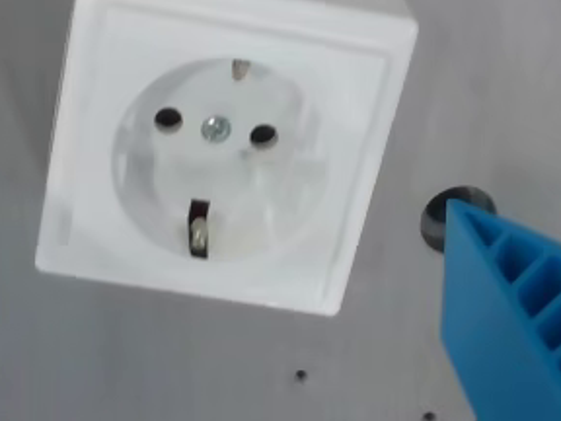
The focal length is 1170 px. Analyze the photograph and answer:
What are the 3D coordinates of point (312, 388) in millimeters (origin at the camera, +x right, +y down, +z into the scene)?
(8, 45, 296)

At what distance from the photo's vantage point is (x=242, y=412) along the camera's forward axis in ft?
0.974

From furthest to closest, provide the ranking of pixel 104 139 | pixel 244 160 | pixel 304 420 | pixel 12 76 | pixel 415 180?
pixel 304 420 → pixel 415 180 → pixel 12 76 → pixel 244 160 → pixel 104 139

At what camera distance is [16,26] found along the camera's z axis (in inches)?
9.79

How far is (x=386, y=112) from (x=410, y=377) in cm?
10.4

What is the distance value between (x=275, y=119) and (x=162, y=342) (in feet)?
0.265

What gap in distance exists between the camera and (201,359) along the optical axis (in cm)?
28.9

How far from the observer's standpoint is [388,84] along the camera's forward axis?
0.693 feet

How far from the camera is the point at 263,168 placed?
0.230 m

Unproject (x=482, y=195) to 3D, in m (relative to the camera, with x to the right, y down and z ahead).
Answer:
(0.047, -0.003, 0.279)

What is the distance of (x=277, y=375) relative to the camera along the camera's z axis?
29.3 centimetres

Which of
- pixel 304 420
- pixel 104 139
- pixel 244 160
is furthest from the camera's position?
pixel 304 420

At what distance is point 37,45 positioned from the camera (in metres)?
0.251

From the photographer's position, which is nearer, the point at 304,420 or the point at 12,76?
the point at 12,76

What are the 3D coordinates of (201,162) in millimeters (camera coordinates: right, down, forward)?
(-15, -9, 230)

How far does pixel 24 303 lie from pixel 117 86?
0.294 feet

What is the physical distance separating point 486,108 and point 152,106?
0.282ft

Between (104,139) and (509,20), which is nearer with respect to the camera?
(104,139)

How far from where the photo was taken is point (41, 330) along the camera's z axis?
280mm

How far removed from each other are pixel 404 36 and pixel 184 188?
0.052 meters

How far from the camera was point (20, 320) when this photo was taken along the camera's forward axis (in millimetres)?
278

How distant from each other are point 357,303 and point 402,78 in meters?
0.087

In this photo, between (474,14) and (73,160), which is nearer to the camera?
(73,160)
